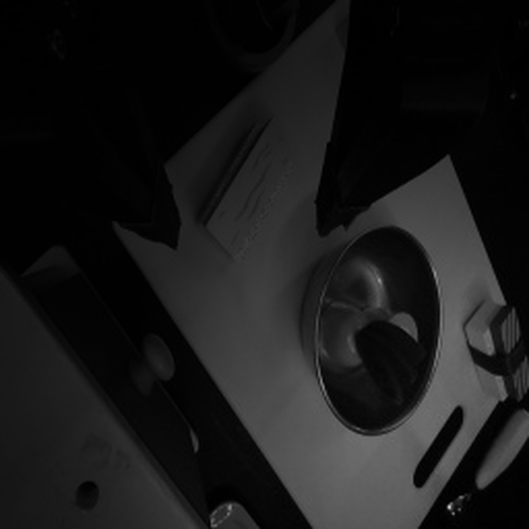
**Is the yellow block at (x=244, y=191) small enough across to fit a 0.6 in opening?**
nope

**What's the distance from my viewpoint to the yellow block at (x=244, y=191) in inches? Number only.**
8.6

